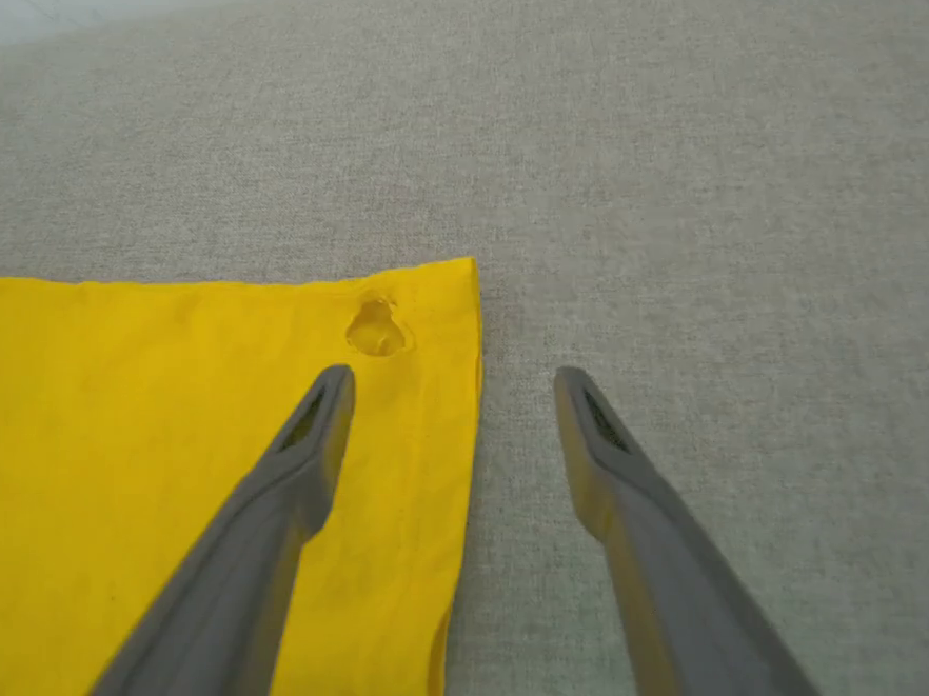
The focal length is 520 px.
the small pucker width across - 1.9 centimetres.
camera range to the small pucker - 16.4 centimetres.
